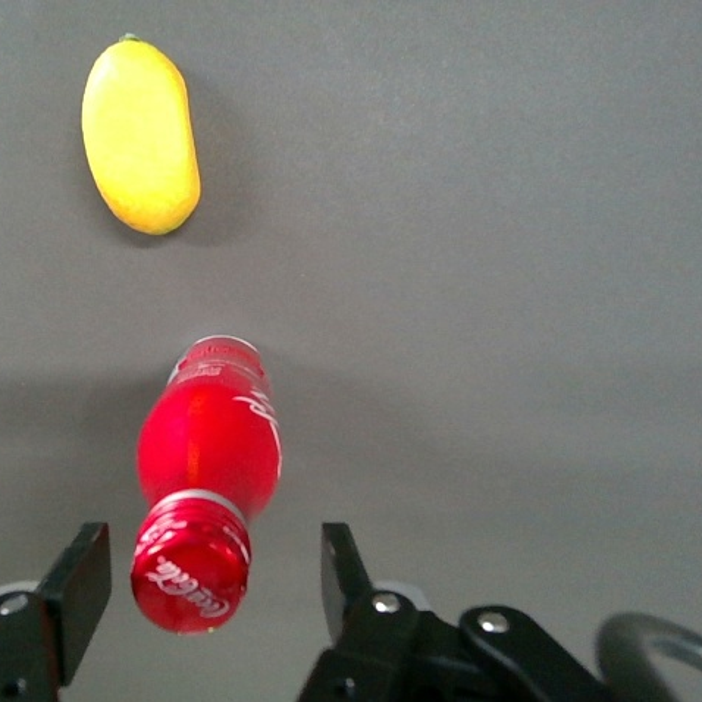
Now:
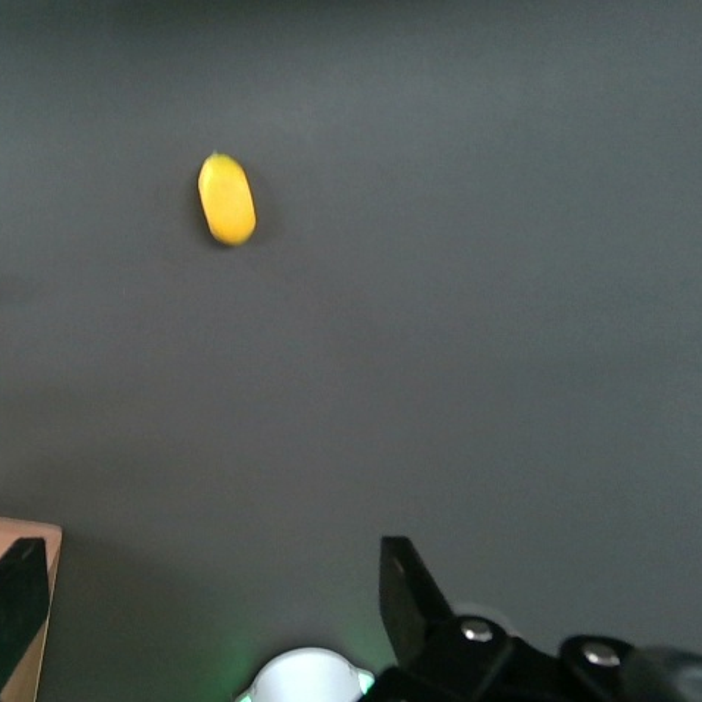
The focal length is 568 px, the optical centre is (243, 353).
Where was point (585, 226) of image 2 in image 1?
out of view
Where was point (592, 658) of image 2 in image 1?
on the gripper
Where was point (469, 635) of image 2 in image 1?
on the gripper
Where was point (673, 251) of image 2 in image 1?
out of view
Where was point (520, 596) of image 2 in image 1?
out of view
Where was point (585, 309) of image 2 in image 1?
out of view
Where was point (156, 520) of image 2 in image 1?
out of view
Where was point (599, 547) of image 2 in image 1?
out of view
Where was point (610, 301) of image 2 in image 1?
out of view
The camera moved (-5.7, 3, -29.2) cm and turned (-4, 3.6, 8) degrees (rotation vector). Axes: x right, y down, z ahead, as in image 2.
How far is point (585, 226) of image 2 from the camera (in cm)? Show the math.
Same point in image 1: out of view, so can't triangulate
Depth ≈ 60.5 cm
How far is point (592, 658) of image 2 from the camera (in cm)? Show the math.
Same point in image 1: it moves with the camera, so can't triangulate
Depth ≈ 8.6 cm
